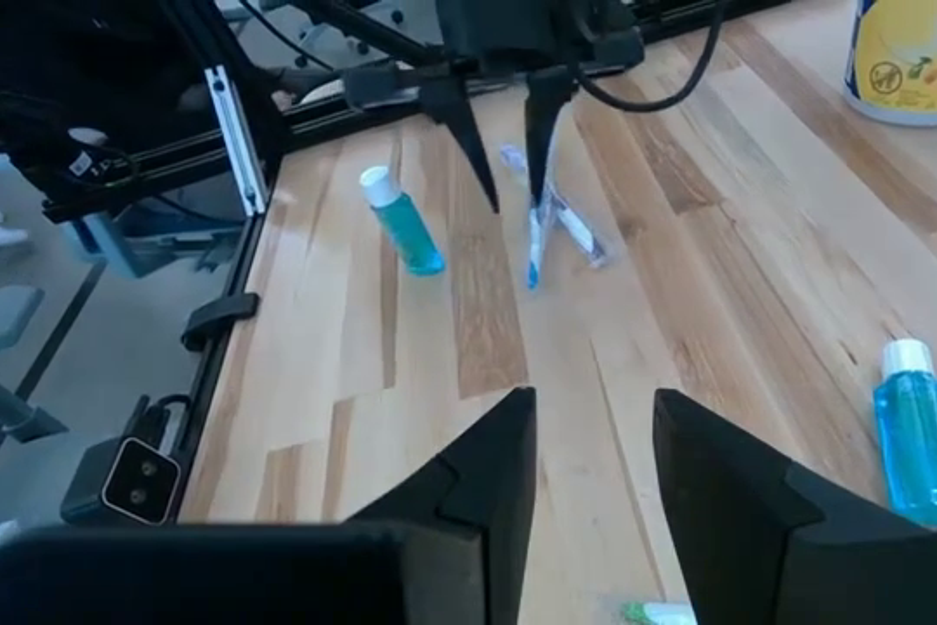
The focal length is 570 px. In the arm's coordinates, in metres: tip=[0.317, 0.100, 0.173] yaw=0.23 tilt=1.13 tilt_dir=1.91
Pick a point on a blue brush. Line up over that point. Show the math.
Blue brush: at (535, 254)
Spot straight below the gripper: below the image
Offset right in the image ≈ -0.057 m
Offset up in the image ≈ 0.257 m
Image right, in the arm's axes = (cos(yaw), sin(yaw)) = (cos(0.23), sin(0.23)) = (0.974, 0.228)
Image up, in the arm's axes = (-sin(yaw), cos(yaw)) = (-0.228, 0.974)
Move = offset right × image right + offset up × image up = -0.057 × (0.974, 0.228) + 0.257 × (-0.228, 0.974) = (-0.114, 0.237) m
Goal = tip + move = (0.317, 0.100) + (-0.114, 0.237) = (0.203, 0.337) m
Length of the move = √((-0.114)² + 0.237²) = 0.263 m
Lined up before the move (within 0.02 m)? 0.263 ≥ 0.02, so no
